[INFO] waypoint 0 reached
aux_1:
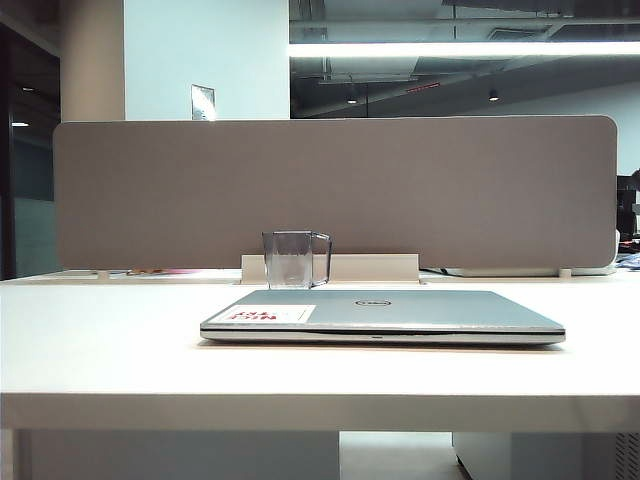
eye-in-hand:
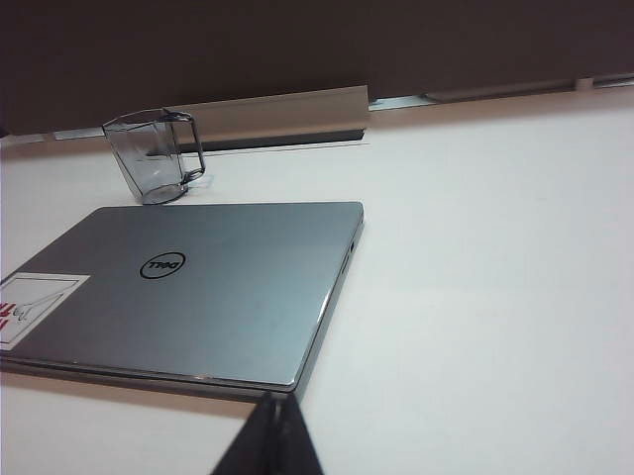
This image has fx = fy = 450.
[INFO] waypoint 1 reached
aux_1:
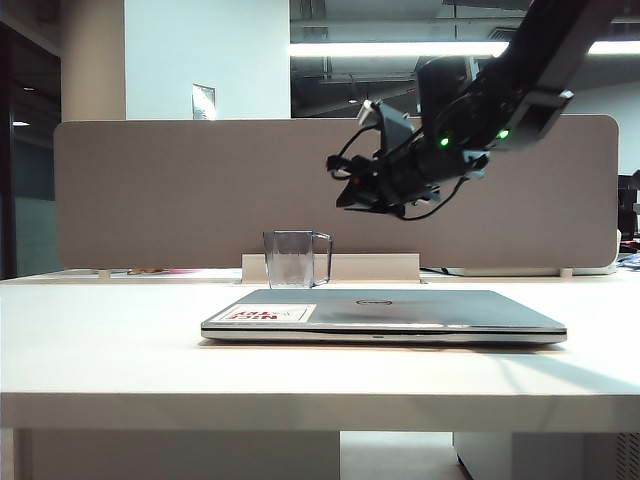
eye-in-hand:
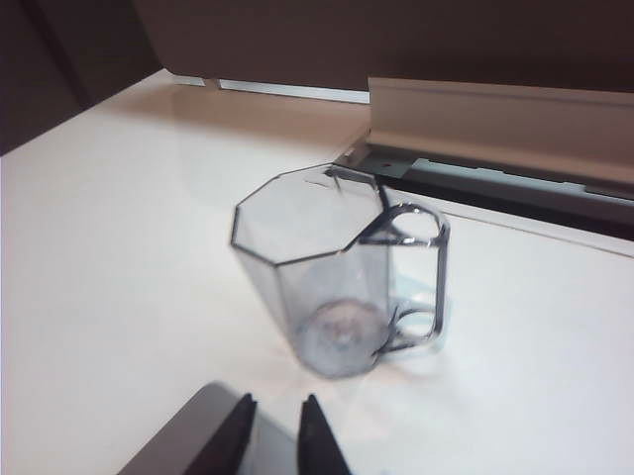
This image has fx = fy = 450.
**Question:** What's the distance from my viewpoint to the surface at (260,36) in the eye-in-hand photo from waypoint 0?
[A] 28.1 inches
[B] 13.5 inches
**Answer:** [A]

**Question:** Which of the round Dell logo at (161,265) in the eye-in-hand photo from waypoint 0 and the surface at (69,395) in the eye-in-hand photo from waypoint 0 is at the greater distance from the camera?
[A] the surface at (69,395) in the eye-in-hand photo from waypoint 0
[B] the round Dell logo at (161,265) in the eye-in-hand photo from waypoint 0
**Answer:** [B]

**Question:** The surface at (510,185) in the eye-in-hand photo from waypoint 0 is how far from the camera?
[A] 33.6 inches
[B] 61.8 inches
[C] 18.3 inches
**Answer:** [C]

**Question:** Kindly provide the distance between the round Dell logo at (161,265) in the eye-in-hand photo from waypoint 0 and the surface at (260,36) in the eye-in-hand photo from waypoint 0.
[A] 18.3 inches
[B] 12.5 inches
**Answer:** [A]

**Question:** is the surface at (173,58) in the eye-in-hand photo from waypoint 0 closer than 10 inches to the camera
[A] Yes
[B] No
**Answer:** [B]

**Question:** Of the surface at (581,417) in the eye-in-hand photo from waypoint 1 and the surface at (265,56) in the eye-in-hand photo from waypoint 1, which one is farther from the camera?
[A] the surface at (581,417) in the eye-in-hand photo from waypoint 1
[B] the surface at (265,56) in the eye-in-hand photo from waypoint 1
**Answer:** [B]

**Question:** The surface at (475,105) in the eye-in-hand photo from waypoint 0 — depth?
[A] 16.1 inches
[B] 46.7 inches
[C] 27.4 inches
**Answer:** [C]

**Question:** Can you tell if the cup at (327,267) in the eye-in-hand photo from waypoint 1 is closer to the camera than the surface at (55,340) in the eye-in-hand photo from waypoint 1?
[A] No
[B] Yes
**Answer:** [B]

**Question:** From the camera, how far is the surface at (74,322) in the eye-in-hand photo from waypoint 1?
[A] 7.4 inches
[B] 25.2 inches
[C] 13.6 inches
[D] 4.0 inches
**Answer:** [C]

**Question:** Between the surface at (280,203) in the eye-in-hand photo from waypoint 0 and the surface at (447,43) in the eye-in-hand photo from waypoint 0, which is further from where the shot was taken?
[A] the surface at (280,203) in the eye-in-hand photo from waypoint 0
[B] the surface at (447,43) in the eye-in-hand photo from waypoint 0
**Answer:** [B]

